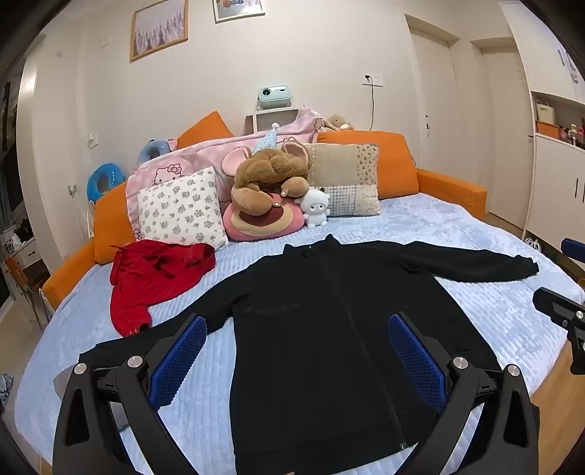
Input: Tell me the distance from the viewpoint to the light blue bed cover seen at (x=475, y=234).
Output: Roughly 63.7 cm.
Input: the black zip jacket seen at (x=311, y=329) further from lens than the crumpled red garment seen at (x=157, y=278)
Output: No
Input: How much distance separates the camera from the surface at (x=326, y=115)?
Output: About 126.2 cm from the camera.
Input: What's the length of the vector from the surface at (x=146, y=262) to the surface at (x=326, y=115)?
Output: Approximately 131.3 cm.
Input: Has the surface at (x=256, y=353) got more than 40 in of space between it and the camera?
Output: No
